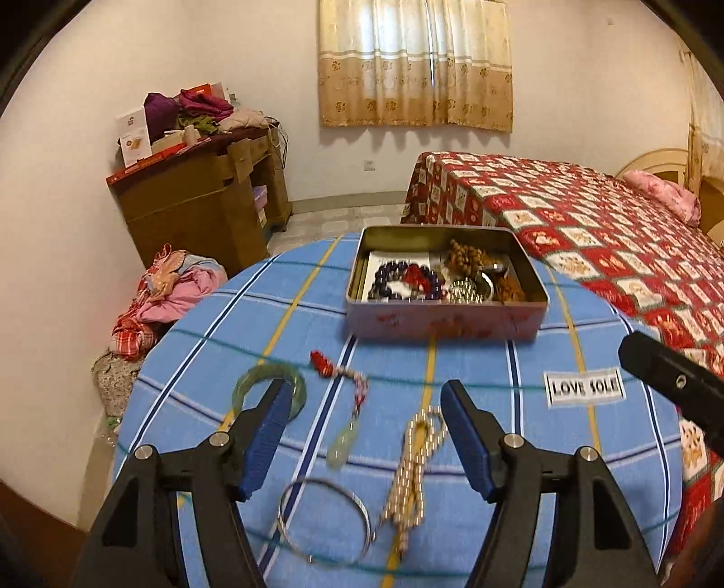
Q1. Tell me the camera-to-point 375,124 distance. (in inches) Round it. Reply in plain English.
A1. Maybe 66 inches.

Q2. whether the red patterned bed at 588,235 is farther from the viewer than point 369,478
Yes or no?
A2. Yes.

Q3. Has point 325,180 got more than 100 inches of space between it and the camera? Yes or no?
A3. No.

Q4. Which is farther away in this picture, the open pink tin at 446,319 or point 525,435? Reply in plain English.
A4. The open pink tin at 446,319 sits farther back.

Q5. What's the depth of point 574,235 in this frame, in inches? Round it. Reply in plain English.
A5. Close to 17 inches.

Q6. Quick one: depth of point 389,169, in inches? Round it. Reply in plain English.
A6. About 79 inches.

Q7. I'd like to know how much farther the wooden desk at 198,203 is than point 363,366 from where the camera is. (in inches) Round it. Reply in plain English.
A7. The wooden desk at 198,203 is farther by 27 inches.

